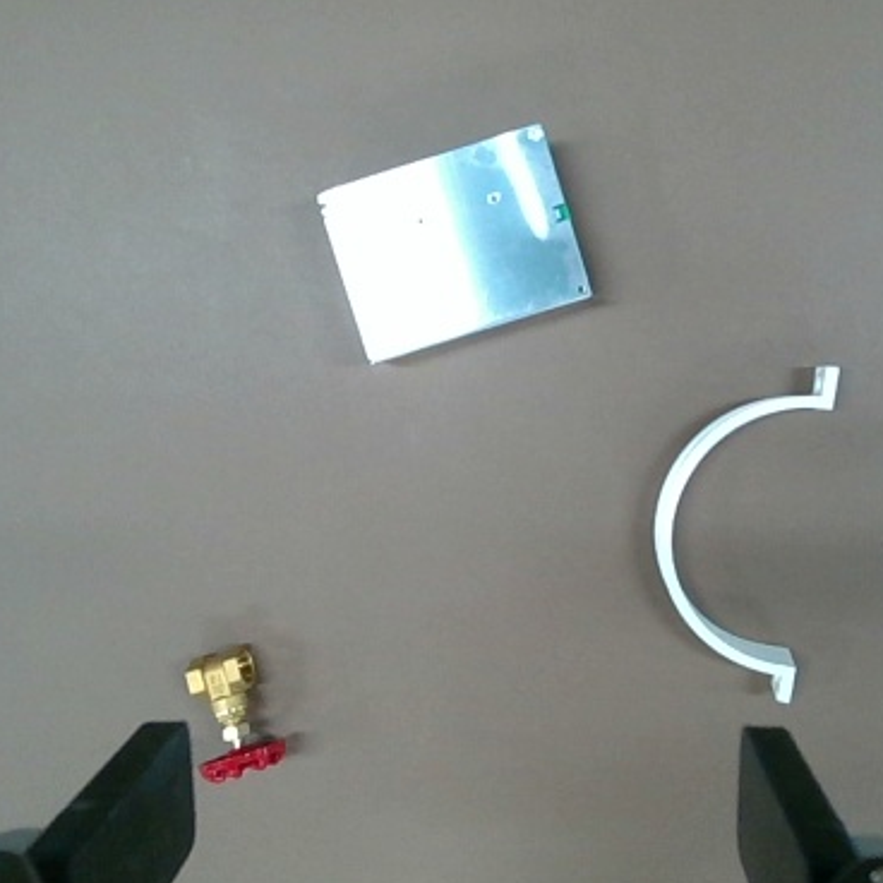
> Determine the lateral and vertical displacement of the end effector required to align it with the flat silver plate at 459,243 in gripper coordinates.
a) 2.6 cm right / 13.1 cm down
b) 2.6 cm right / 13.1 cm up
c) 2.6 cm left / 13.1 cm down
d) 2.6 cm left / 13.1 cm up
d
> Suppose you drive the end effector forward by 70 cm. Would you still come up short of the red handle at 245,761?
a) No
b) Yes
a
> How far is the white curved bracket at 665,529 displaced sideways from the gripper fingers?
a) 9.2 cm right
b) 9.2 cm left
a
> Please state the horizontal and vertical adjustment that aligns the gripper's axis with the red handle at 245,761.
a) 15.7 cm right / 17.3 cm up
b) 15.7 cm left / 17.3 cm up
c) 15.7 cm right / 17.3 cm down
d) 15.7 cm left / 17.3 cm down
d
